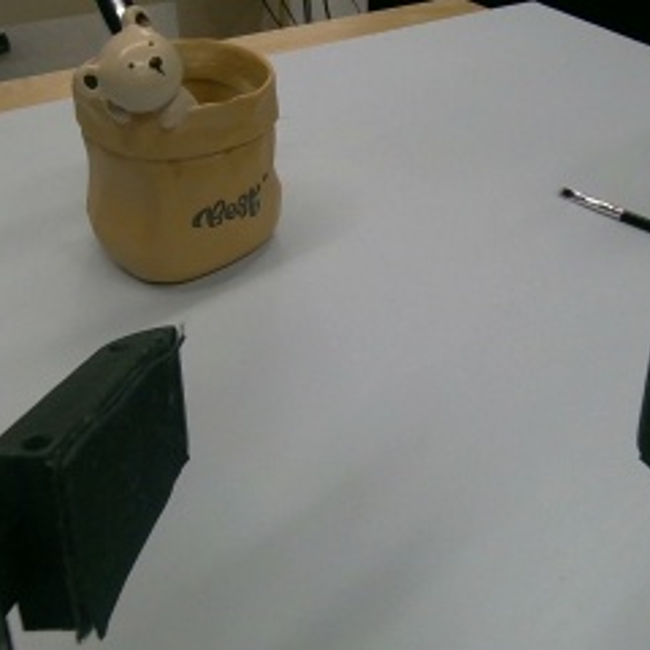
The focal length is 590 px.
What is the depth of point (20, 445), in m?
0.064
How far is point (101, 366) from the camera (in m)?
0.083
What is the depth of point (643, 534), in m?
0.191
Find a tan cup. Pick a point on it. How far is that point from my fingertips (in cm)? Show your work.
Where the fingertips would meet: at (402, 363), depth ≈ 11.4 cm
Tan cup: at (182, 182), depth ≈ 22.6 cm
Ahead = object depth - fingertip depth = 22.6 - 11.4 = 11.2 cm
Right of the fingertips ≈ -7.5 cm
Down from the fingertips ≈ -6.2 cm
Total distance = sqrt(ahead^2 + right^2 + down^2) = sqrt(11.2^2 + (-7.5)^2 + (-6.2)^2) = 14.8 cm
